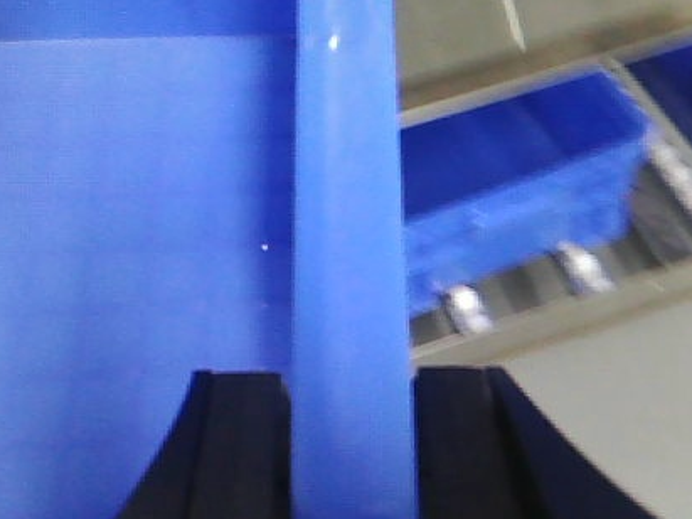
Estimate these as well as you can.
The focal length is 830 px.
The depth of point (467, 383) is 4.3 inches.
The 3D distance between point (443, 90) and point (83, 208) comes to 9.6 inches.
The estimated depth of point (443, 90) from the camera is 18.4 inches.
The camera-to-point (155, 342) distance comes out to 10.9 inches.
